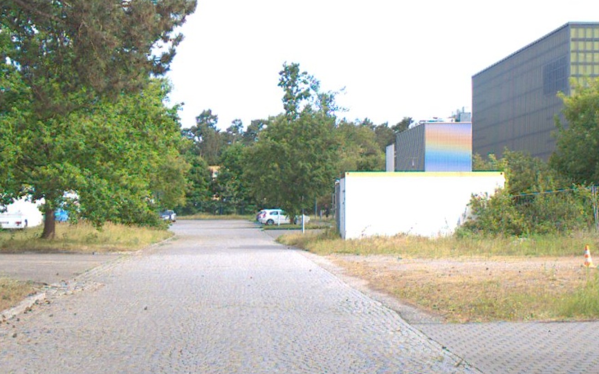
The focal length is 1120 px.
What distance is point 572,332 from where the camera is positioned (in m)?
13.9

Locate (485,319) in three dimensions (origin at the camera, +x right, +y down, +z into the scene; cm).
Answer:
(269, 182, 1621)

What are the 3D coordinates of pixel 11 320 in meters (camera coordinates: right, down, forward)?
(-4.25, 1.87, 16.35)

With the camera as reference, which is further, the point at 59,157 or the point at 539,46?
the point at 539,46

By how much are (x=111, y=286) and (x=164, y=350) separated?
37.7ft

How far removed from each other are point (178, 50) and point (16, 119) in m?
17.9

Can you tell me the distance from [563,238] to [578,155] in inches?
274

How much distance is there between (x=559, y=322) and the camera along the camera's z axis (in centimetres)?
1494

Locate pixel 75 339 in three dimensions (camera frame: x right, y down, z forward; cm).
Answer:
(-272, 177, 1345)

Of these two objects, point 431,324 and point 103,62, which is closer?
point 431,324

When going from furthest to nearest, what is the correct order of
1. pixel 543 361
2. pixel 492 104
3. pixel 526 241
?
pixel 492 104 → pixel 526 241 → pixel 543 361

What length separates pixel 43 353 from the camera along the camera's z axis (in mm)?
12026

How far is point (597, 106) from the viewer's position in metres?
44.3

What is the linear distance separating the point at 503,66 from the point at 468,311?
5584 cm

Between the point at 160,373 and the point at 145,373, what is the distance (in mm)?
147

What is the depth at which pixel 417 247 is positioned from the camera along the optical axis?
38.3 m

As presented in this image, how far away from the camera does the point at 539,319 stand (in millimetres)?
15375

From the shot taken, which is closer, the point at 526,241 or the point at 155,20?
the point at 155,20

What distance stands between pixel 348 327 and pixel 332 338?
4.60 ft

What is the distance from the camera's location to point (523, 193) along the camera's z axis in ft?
143

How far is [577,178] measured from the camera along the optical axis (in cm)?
4680

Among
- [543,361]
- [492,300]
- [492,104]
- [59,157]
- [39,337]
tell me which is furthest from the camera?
[492,104]

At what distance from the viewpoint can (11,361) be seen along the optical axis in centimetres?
1148
